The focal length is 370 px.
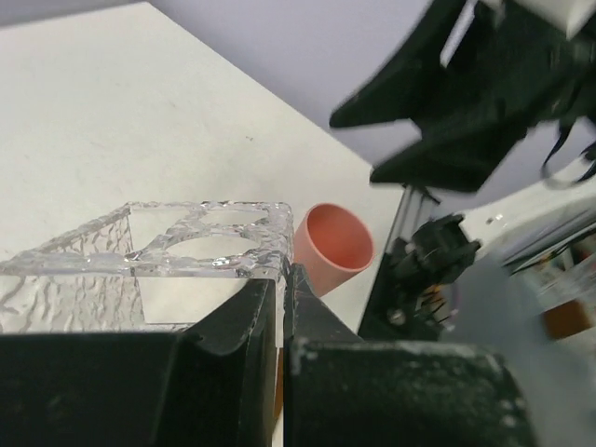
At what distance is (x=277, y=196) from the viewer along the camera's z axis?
61.5 centimetres

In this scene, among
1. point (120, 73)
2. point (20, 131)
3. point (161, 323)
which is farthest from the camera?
point (120, 73)

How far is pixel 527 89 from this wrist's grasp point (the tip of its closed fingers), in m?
0.17

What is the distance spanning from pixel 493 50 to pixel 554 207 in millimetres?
343

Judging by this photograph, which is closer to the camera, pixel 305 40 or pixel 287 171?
pixel 287 171

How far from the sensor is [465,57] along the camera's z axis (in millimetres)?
246

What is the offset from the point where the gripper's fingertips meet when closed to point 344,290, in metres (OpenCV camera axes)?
(0.079, 0.079, 0.415)

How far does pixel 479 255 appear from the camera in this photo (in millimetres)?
513

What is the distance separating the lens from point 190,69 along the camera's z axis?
2.356 ft

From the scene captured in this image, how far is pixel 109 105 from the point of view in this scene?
563 mm

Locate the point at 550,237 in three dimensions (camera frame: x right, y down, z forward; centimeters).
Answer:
(56.3, 2.1, 80.0)

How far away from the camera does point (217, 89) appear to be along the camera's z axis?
719 mm

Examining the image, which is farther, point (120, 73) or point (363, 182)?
point (363, 182)

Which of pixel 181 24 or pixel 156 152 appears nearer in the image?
pixel 156 152

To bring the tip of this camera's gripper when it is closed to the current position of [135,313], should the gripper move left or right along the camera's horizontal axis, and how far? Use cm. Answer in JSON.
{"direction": "left", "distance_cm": 7.9}

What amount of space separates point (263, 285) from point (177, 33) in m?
0.83

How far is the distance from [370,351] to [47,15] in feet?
2.75

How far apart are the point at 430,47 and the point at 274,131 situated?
1.641 ft

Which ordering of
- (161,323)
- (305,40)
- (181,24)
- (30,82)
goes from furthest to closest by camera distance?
(181,24), (305,40), (30,82), (161,323)

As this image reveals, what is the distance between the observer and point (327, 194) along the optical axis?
2.236 feet

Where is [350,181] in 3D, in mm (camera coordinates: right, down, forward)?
(111, -94, 744)

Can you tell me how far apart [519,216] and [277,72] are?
0.57m

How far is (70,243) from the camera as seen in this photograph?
0.481ft

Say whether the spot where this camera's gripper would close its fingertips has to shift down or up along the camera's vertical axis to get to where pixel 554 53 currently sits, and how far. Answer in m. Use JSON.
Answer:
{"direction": "up", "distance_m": 0.108}

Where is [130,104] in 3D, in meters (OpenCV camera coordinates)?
(-0.266, -0.198, 0.585)

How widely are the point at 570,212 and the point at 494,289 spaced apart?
0.30 metres

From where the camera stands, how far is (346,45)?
0.72 m
